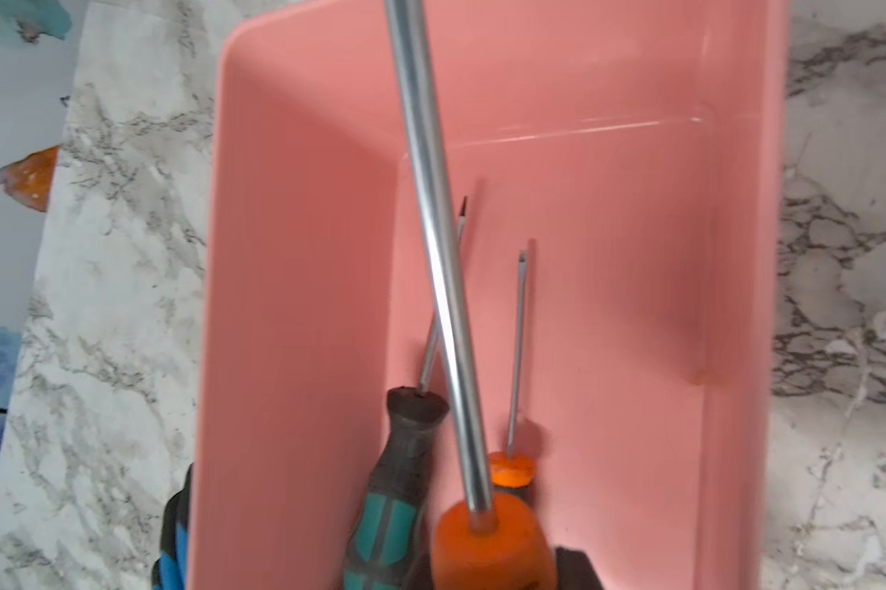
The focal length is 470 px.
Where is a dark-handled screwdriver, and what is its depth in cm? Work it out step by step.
Location: (381, 545)
Endpoints: (371, 474), (427, 489)
Apparent size = sqrt((427 - 371)^2 + (489 - 474)^2) = 58 px
Physical size ≈ 2.3 cm
Depth = focal length * physical size / apparent size = 470 * 2.3 / 58 = 18.6 cm
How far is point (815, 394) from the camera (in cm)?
14.8
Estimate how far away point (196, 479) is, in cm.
13.8
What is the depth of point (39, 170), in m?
0.393
